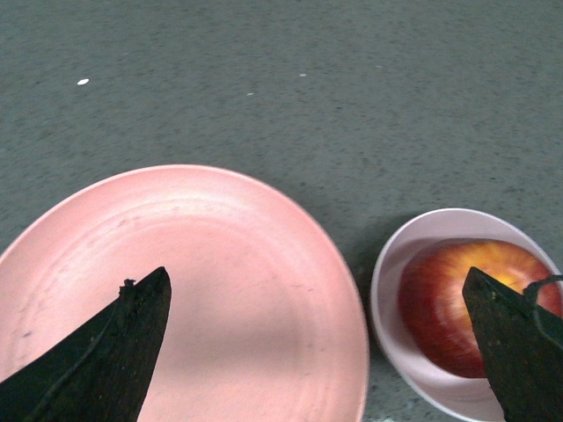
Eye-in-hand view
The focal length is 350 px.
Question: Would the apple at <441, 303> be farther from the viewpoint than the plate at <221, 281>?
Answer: no

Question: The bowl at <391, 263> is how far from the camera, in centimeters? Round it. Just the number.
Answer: 22

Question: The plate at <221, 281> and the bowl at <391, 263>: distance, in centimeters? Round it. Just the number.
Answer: 11

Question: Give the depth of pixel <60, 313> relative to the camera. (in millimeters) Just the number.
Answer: 214

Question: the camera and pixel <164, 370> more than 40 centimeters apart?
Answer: no

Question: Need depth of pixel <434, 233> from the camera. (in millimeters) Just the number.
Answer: 231

